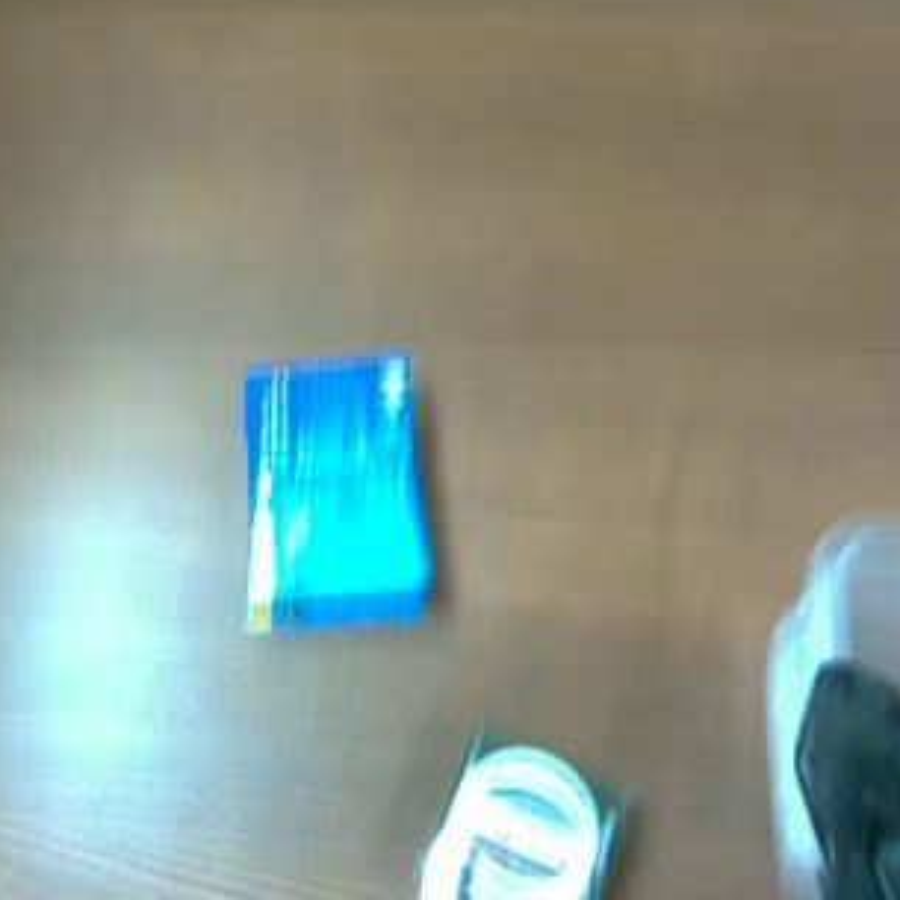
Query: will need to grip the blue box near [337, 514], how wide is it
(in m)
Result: 0.080 metres.
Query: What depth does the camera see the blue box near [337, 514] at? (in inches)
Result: 17.1 inches.
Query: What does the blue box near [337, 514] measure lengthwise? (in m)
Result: 0.126 metres.
